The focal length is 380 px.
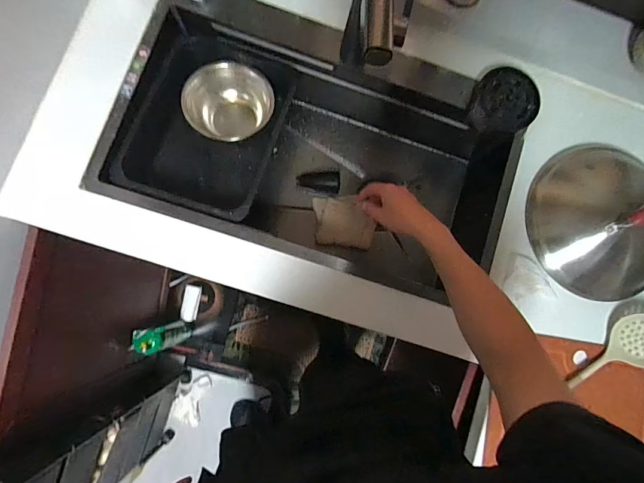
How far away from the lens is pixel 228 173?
0.82 m

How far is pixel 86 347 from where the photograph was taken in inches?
37.43

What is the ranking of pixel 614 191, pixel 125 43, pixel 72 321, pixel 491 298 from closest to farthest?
pixel 491 298
pixel 614 191
pixel 125 43
pixel 72 321

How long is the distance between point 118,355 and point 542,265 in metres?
1.07

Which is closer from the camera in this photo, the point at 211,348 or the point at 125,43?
the point at 125,43

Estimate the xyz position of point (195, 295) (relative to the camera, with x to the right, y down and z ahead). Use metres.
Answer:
(-0.453, 0.194, 1.427)

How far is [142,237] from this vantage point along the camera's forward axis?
0.71 m

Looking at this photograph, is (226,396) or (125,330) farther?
(226,396)

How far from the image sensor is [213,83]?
809 mm

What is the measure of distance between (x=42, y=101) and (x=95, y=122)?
0.09 meters

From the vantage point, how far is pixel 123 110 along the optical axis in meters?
0.72

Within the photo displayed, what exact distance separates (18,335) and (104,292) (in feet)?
0.83

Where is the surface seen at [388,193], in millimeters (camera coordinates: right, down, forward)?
(111, -78, 615)

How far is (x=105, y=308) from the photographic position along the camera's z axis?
1.01 meters

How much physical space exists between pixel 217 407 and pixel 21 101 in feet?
3.78

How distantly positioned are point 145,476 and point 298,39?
150.4 centimetres

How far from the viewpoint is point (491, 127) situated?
2.370 ft

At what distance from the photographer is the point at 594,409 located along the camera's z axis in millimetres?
710

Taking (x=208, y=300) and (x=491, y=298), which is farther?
(x=208, y=300)

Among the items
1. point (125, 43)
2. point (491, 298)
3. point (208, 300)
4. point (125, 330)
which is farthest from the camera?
point (208, 300)

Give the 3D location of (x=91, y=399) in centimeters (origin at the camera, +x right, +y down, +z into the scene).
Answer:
(-55.1, 38.1, 97.3)

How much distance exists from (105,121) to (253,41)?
1.021 ft

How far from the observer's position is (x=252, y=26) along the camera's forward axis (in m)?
0.83
